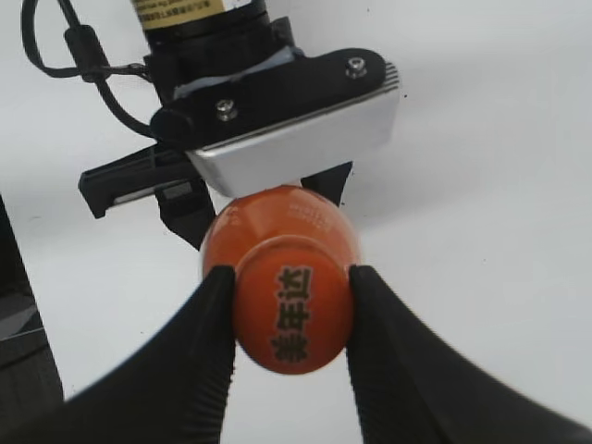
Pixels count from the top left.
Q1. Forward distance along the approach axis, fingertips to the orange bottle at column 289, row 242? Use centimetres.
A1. 0.6

